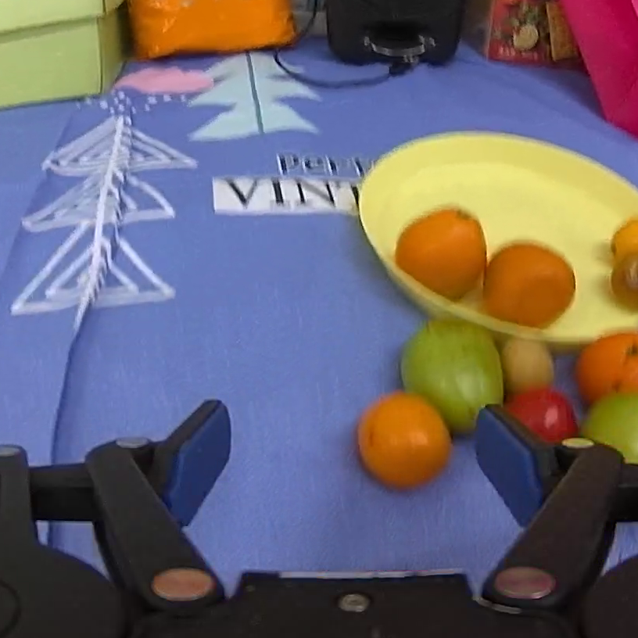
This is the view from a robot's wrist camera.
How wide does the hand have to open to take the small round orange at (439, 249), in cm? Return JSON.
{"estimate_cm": 4.0}

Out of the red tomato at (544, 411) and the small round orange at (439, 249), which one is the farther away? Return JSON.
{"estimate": "small round orange"}

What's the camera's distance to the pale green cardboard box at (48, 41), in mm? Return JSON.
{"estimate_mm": 379}

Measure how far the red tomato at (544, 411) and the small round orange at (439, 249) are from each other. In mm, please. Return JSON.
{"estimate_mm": 89}

